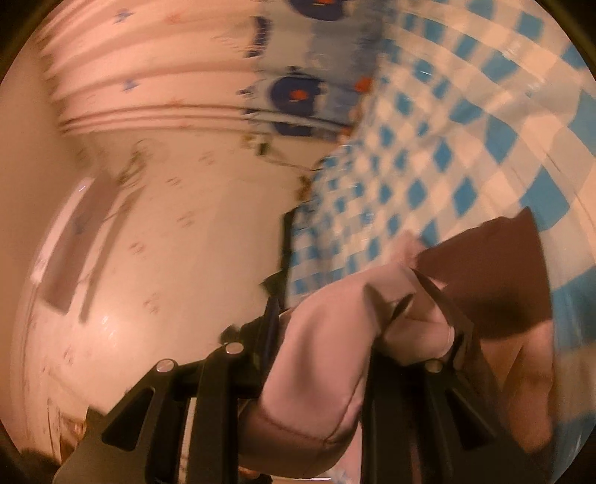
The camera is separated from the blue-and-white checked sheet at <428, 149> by 38 centimetres.
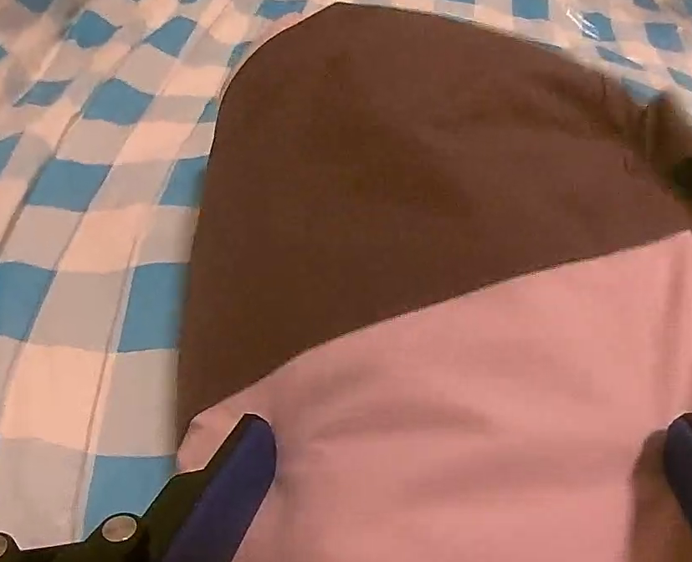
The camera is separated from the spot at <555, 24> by 60 centimetres.
